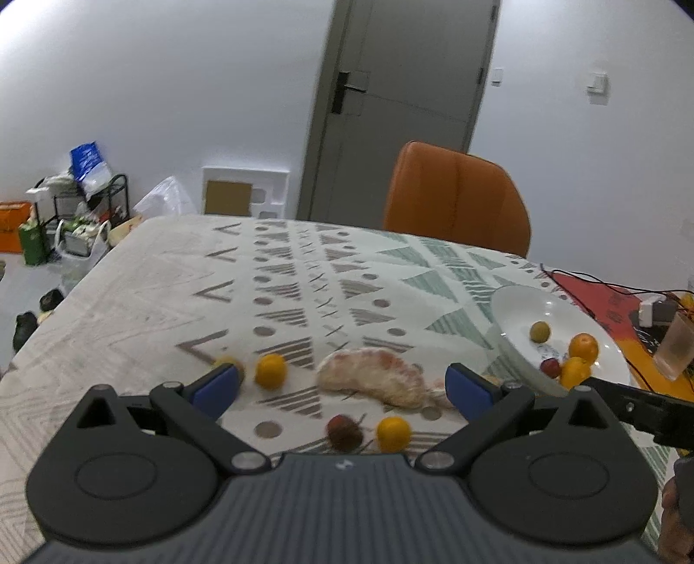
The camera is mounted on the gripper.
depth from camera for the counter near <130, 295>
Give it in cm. 27 cm
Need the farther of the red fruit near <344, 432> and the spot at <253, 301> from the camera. The spot at <253, 301>
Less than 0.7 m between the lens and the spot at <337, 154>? Nope
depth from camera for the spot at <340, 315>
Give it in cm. 31 cm
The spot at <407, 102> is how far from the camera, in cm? 145 cm
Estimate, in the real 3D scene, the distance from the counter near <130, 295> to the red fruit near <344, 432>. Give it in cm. 24 cm
